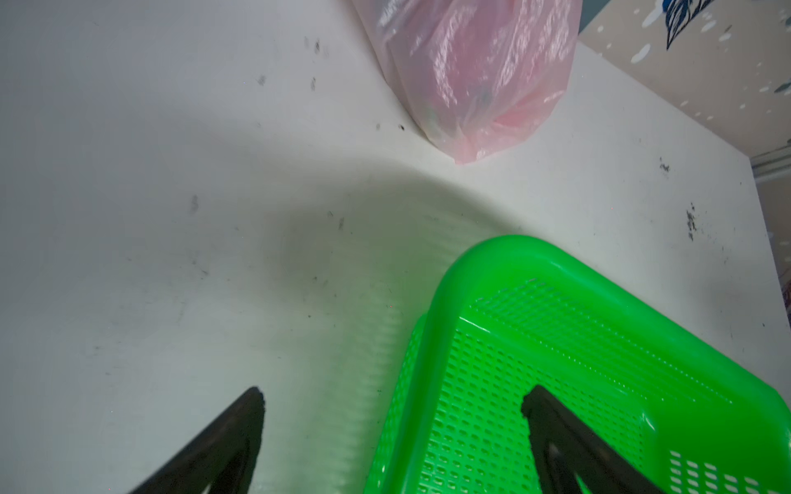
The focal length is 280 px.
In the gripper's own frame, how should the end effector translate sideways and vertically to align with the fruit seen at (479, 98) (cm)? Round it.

7 to the right, 8 up

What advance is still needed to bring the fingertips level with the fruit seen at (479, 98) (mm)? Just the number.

176

